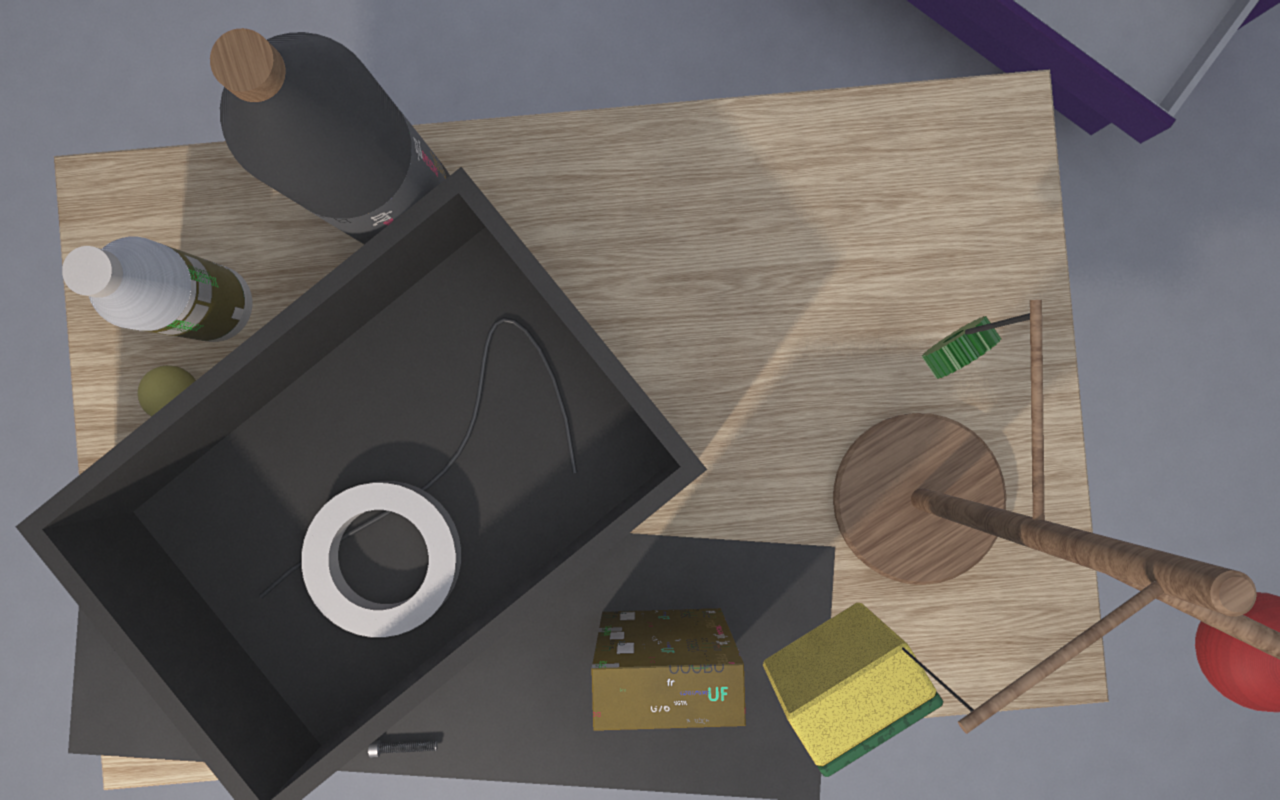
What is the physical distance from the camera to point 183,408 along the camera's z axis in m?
0.65

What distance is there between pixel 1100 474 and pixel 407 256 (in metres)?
1.29

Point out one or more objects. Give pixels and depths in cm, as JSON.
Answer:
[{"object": "bottle", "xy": [160, 289], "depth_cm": 63.6}, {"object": "gear", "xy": [960, 348], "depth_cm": 63.5}]

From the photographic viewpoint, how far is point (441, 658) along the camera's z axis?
2.200 ft

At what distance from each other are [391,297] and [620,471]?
22.2cm

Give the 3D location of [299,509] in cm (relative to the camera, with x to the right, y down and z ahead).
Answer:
(-26.6, 8.6, 76.5)

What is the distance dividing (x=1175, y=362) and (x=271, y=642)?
144.3cm

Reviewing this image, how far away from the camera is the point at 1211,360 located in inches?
62.57

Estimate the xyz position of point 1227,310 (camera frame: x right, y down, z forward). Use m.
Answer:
(0.955, -0.145, 1.590)

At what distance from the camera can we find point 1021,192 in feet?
2.54

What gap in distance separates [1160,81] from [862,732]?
1.05 m

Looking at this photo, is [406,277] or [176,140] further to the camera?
[176,140]

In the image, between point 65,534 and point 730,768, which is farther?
point 730,768

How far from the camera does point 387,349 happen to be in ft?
2.52

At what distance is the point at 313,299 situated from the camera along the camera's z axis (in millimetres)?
650

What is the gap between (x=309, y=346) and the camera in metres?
0.71

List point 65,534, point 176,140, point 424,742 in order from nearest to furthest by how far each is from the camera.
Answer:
point 65,534, point 424,742, point 176,140

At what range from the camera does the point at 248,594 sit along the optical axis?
0.76m
